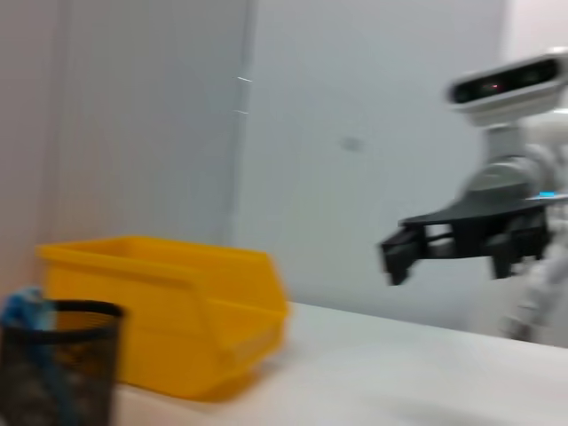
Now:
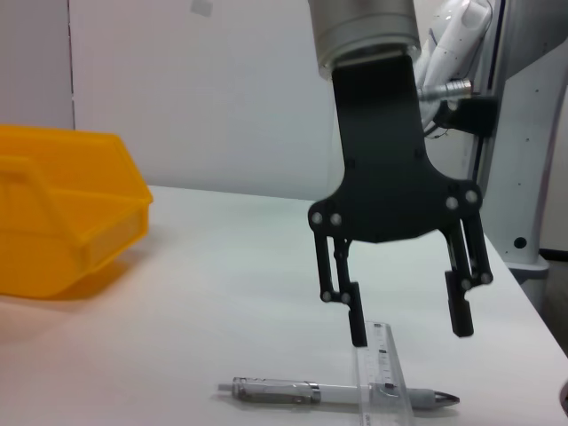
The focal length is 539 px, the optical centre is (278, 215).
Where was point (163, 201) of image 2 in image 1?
[299, 318]
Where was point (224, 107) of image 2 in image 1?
[364, 233]
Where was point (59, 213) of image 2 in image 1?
[209, 318]
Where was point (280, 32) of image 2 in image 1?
[424, 167]
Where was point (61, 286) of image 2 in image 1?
[202, 386]
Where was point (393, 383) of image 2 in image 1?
out of view
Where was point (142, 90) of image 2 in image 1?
[291, 213]
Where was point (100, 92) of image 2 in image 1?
[255, 214]
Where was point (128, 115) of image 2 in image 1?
[276, 235]
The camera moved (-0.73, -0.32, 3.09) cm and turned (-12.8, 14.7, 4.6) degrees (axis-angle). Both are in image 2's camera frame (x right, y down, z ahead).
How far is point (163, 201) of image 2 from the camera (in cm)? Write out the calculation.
Match in image 1: (299, 318)
Lens distortion: small
Corrected for the turn = (299, 318) rotated by (12.8, -14.7, -4.6) degrees = (163, 200)
Disparity in y = 200 - 201 = -1 px, too small to triangulate
Estimated depth ≈ 75.1 cm
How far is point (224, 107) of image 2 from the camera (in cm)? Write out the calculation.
Match in image 1: (364, 233)
Lens distortion: small
Corrected for the turn = (364, 233) rotated by (12.8, -14.7, -4.6) degrees = (221, 110)
Disparity in x = 221 - 224 = -3 px, too small to triangulate
Estimated depth ≈ 81.2 cm
